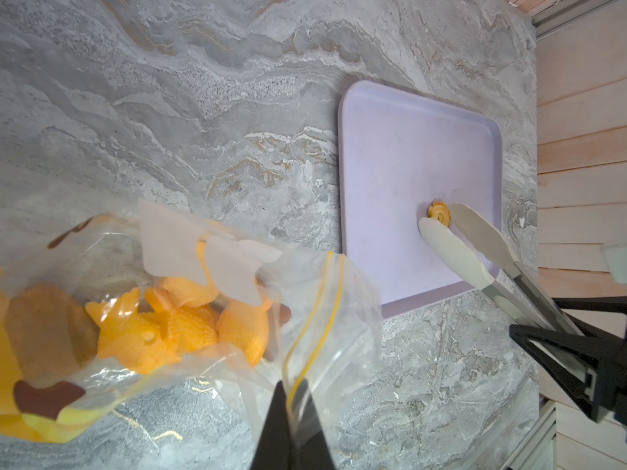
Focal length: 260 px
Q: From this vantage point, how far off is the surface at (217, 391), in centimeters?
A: 18.6 cm
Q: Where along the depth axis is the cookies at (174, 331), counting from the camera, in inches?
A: 5.5 in
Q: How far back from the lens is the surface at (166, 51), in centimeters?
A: 16.9 cm
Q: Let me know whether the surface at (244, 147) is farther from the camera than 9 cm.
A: Yes
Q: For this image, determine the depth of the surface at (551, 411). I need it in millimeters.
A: 597 mm
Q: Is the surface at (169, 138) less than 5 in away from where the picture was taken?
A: No
